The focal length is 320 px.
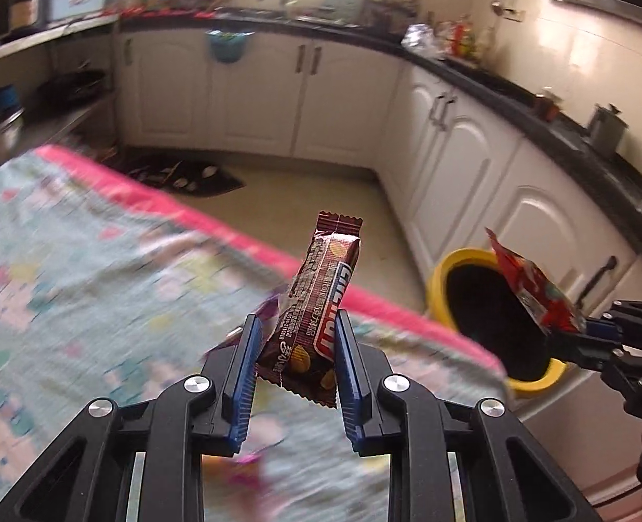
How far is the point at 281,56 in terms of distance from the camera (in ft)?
3.697

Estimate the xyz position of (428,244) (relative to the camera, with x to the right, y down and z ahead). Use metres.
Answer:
(0.368, -0.055, 1.048)

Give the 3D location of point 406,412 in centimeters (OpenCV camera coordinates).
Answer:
(2.2, 3.7, 7.1)

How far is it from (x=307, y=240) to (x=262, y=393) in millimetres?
1030

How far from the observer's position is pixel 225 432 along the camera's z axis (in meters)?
0.066

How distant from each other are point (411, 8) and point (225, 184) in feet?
4.718

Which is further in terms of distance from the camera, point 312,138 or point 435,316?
point 312,138

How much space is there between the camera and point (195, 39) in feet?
3.308

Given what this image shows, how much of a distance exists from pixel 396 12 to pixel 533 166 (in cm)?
139.4

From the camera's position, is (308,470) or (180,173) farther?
(180,173)

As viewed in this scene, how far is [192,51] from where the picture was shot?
1044mm

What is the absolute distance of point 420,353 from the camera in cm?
28.7

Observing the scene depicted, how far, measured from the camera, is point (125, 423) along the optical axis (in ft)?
0.211

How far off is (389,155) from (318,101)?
404 mm

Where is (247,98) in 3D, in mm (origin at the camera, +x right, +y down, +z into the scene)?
(-311, -713, 1245)

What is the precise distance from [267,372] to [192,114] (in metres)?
1.459

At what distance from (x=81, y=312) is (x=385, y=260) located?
1.134 m

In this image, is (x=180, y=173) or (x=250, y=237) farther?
(x=180, y=173)

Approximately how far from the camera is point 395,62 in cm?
118.2

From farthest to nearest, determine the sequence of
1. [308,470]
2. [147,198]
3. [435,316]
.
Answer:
[435,316] → [147,198] → [308,470]

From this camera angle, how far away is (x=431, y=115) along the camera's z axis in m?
1.004

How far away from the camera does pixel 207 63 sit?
109.7 cm

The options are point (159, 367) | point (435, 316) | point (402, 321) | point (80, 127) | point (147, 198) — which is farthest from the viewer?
point (80, 127)
